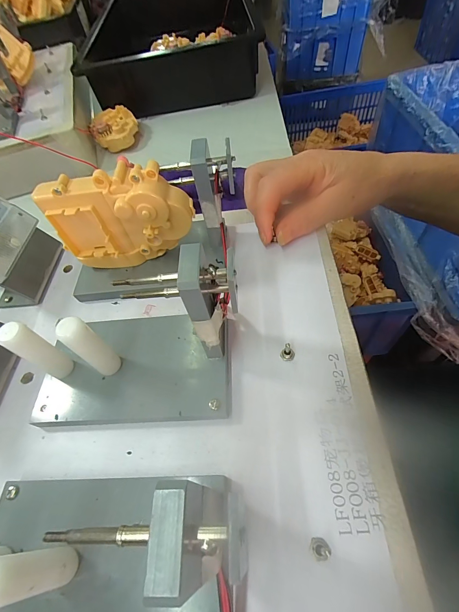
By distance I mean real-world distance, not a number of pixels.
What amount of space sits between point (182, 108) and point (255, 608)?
0.645 metres

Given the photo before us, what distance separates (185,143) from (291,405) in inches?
18.62

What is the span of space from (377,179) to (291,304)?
0.423ft

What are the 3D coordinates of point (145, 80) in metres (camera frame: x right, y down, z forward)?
(-0.138, -0.371, 0.499)

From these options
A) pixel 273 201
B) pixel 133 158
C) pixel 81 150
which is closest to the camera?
pixel 273 201

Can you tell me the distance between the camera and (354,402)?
0.572ft

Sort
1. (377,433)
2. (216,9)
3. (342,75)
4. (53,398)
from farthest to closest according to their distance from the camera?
(342,75) → (216,9) → (53,398) → (377,433)

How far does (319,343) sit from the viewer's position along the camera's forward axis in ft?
0.647

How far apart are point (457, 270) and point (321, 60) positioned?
63.78 inches

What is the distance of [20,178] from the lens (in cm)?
44.3

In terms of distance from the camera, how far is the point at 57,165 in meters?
0.445

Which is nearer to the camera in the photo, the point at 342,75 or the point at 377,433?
the point at 377,433

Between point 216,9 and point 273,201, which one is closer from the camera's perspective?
point 273,201

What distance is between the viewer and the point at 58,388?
0.193 metres

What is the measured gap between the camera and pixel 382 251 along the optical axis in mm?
733

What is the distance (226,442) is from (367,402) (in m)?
0.083

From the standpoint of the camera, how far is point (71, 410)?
0.184 metres

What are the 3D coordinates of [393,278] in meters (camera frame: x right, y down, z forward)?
(0.403, -0.067, 0.747)

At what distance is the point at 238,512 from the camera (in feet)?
0.496

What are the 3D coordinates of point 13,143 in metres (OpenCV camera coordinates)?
(-0.294, -0.222, 0.413)

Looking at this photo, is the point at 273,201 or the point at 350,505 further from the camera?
the point at 273,201

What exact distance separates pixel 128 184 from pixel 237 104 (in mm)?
457

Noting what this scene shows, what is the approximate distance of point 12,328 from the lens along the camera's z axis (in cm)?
16.0
